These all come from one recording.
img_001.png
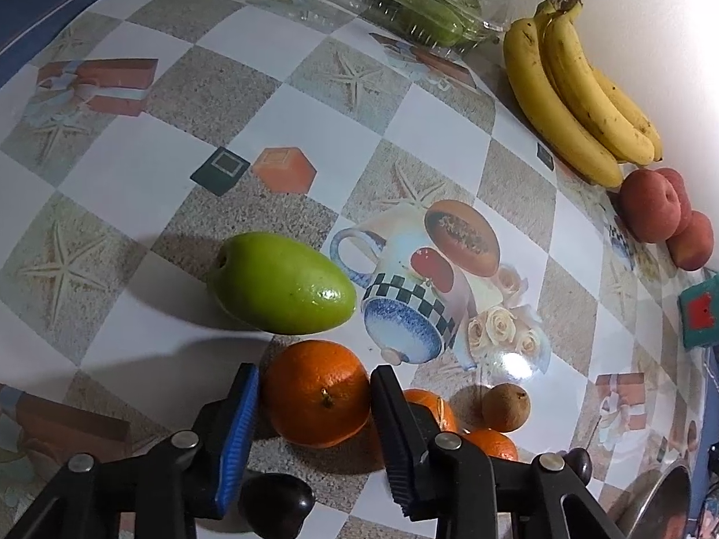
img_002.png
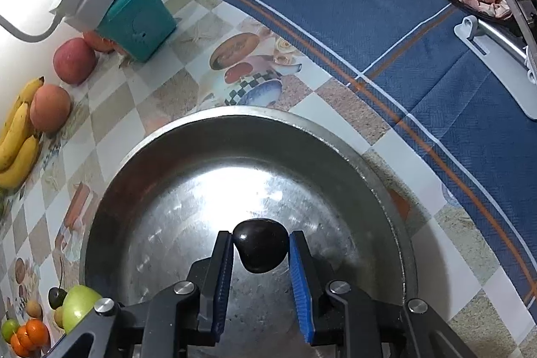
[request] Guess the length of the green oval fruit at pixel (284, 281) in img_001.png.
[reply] Estimated 2.1 inches.
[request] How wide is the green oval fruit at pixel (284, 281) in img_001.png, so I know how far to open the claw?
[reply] Looks like 1.4 inches.
